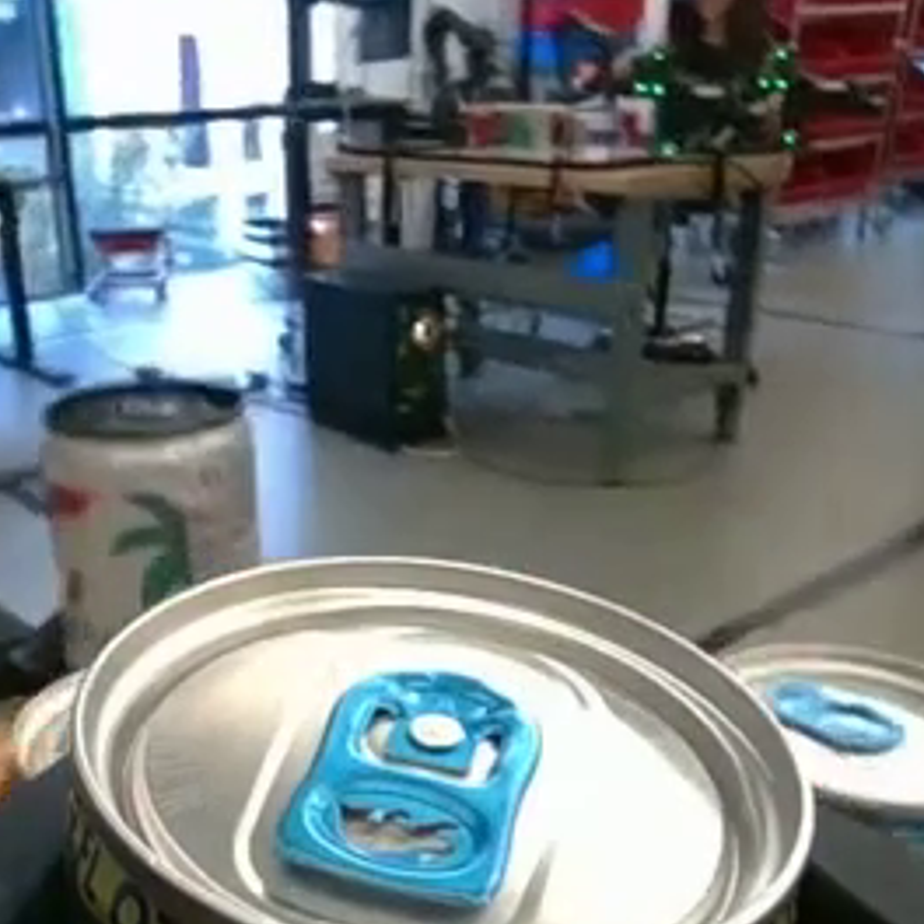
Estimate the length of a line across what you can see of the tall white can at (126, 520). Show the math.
Physical size ≈ 5.2 cm
Opposite edges: (54, 530), (252, 505)
Apparent size = √((252 − 54)² + (530 − 505)²) = 200 px
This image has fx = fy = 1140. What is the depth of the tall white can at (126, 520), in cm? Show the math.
Depth = focal length × physical size ÷ apparent size = 1140 × 5.2 ÷ 200 = 29.6 cm
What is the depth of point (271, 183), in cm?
519.0
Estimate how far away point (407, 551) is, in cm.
289.8
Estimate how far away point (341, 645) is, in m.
0.09
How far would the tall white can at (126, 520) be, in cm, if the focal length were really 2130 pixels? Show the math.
Depth = focal length × physical size ÷ apparent size = 2130 × 5.2 ÷ 200 = 55.4 cm
